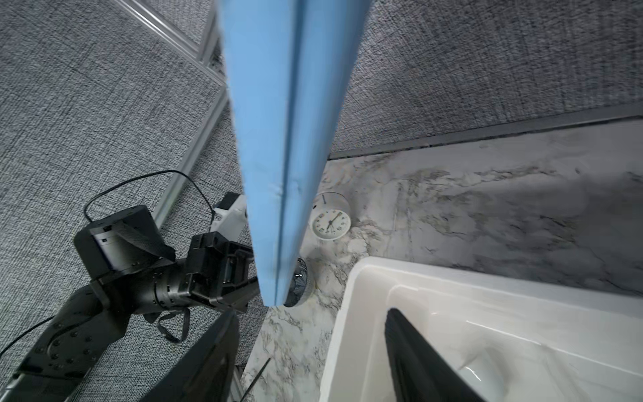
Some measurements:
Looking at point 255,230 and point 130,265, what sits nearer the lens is point 255,230.
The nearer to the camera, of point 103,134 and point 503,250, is point 503,250.
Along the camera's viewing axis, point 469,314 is 31cm out.
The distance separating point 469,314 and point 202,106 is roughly 75cm.
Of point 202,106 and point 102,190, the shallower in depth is point 102,190.
